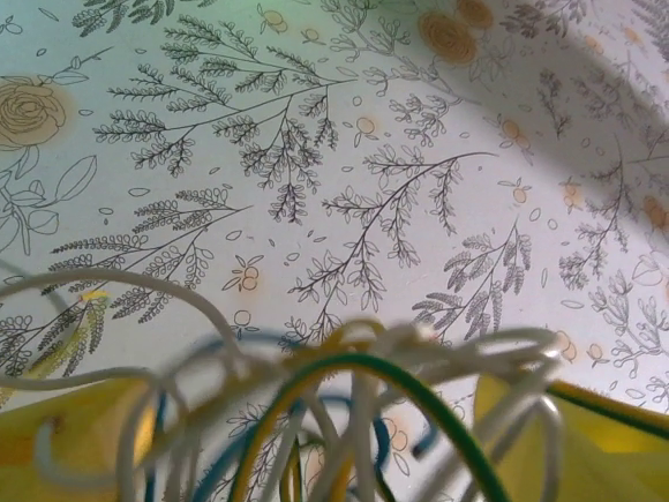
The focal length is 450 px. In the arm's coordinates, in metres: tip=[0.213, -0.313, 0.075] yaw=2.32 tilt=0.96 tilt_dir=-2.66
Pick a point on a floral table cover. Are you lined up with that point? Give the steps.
Floral table cover: at (312, 139)
Where the gripper would land if lowered vertically: (247, 416)
Gap right in the picture ~ 0.023 m
Gap up in the picture ~ 0.113 m
Picture right, in the arm's axes = (cos(yaw), sin(yaw)) = (cos(2.32), sin(2.32)) = (-0.681, 0.732)
Picture up, in the arm's axes = (-sin(yaw), cos(yaw)) = (-0.732, -0.681)
Move = gap right * picture right + gap up * picture up = 0.023 * (-0.681, 0.732) + 0.113 * (-0.732, -0.681) = (-0.098, -0.060) m
Goal = tip + move = (0.213, -0.313) + (-0.098, -0.060) = (0.115, -0.373) m
Distance to move = sqrt((-0.098)**2 + (-0.060)**2) = 0.115 m
Lined up (within 0.02 m)? 0.115 >= 0.02, so no
